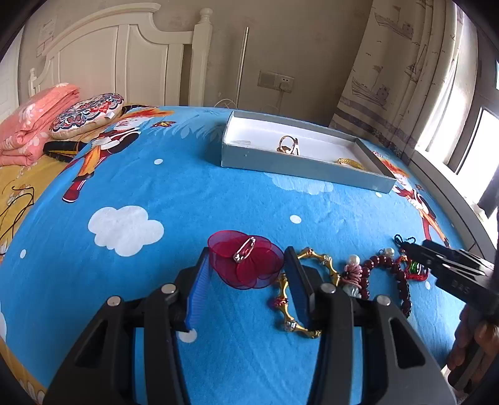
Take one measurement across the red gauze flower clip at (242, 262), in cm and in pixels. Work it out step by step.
Actual span: about 3.5 cm
Edge pixels: (237, 289), (249, 235)
Span in the image = sqrt((249 - 237)^2 + (289 - 235)^2) = 55 px
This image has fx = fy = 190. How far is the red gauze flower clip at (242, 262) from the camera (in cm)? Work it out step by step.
Depth = focal length * actual span / span in the image = 190 * 3.5 / 55 = 12.1 cm
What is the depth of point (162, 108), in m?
0.40
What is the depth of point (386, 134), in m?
0.55
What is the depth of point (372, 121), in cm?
61.0
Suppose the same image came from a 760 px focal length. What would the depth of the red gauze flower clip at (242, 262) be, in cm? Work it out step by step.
Depth = focal length * actual span / span in the image = 760 * 3.5 / 55 = 48.4 cm
